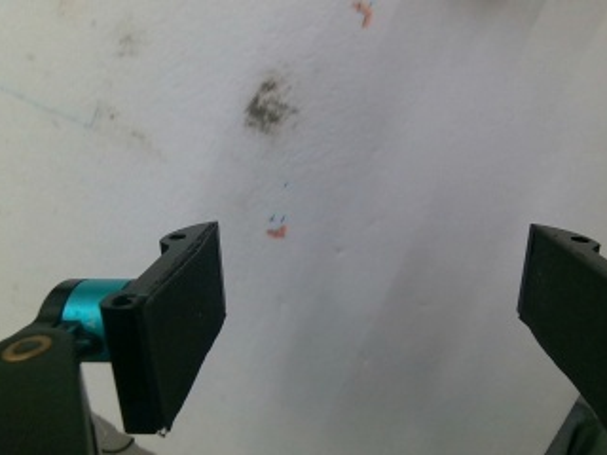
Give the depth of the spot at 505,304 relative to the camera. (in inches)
The camera is 6.4 in from the spot at 505,304.
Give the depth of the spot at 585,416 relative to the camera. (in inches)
The camera is 6.3 in from the spot at 585,416.
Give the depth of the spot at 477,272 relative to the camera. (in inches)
The camera is 6.5 in from the spot at 477,272.
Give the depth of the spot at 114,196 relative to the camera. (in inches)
The camera is 8.1 in from the spot at 114,196.
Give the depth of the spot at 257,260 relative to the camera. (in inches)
The camera is 7.5 in from the spot at 257,260.
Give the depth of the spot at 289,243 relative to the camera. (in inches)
The camera is 7.3 in from the spot at 289,243.
